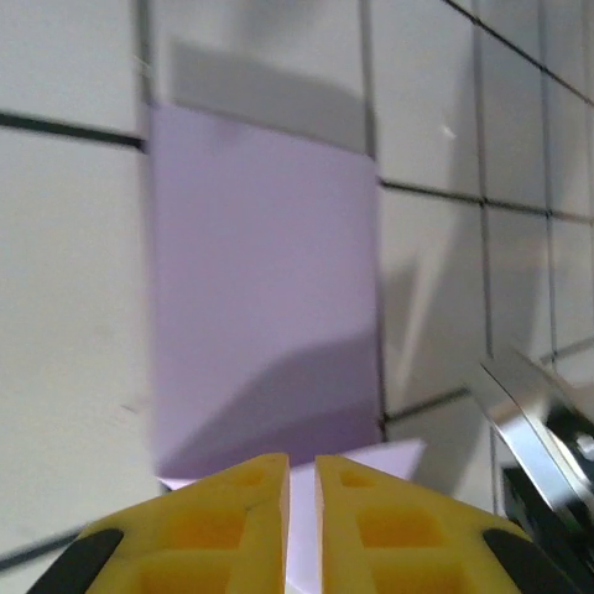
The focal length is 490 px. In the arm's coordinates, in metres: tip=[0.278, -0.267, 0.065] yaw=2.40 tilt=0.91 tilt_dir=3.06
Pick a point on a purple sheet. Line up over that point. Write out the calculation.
Purple sheet: pixel (266, 337)
Where the gripper would land: (153, 431)
Gap right in the image ≈ 0.040 m
Gap up in the image ≈ 0.024 m
Image right, in the arm's axes = (cos(yaw), sin(yaw)) = (cos(2.40), sin(2.40)) = (-0.737, 0.675)
Image up, in the arm's axes = (-sin(yaw), cos(yaw)) = (-0.675, -0.737)
Move = gap right · image right + gap up · image up = 0.040 · (-0.737, 0.675) + 0.024 · (-0.675, -0.737) = (-0.046, 0.009) m
Target = tip + move = (0.278, -0.267) + (-0.046, 0.009) = (0.232, -0.258) m
Distance to move = √((-0.046)² + 0.009²) = 0.047 m
Lined up already (within 0.02 m)? 0.047 ≥ 0.02, so no
